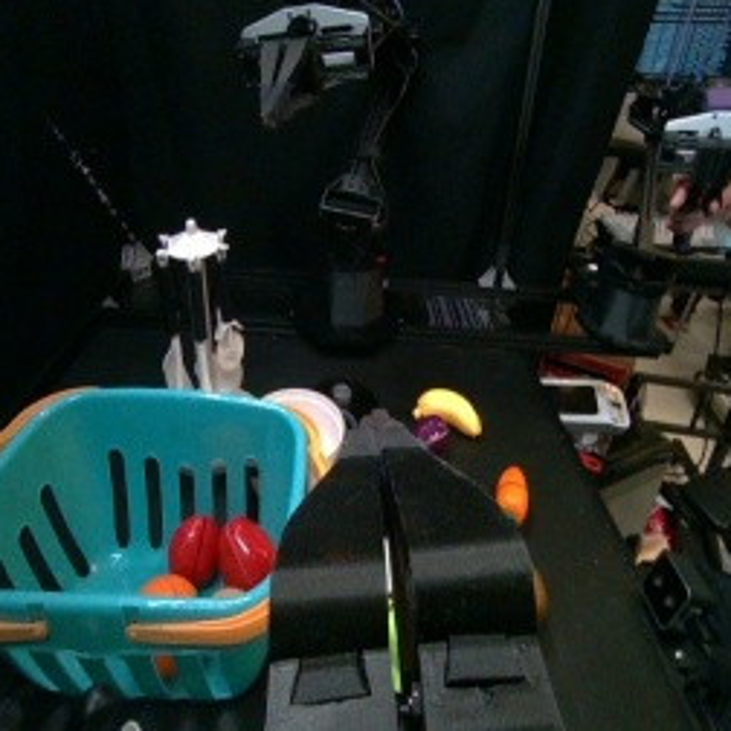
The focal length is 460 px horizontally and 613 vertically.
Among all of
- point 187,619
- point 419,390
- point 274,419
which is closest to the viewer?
point 187,619

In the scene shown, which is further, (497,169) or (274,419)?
(497,169)

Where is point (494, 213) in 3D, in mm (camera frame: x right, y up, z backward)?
(292, 259, -1027)

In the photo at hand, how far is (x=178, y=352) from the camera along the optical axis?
0.569 meters

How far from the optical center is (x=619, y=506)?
1.006 m

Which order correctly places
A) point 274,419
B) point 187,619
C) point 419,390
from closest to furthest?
point 187,619
point 274,419
point 419,390

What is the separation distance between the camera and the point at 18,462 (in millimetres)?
390

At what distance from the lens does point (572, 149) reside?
92.9 centimetres

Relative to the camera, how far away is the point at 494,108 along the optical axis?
0.927 meters

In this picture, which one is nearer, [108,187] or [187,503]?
[187,503]

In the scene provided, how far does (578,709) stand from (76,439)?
1.642 ft

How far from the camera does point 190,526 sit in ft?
1.448

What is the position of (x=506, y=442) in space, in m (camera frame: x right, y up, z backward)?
(0.201, -0.082, -0.648)

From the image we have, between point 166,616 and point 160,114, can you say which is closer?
point 166,616

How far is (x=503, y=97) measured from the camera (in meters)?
0.923

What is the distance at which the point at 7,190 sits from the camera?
664 millimetres

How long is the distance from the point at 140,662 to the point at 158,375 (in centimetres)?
51.0

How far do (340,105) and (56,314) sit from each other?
613 millimetres

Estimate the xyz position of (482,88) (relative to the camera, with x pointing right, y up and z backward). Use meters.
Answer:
(0.236, 0.419, -0.911)

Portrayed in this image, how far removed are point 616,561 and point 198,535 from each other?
449 mm

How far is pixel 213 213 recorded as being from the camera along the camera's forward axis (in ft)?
3.379

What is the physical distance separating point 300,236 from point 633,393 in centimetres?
86.2

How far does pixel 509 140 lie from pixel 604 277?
295 millimetres
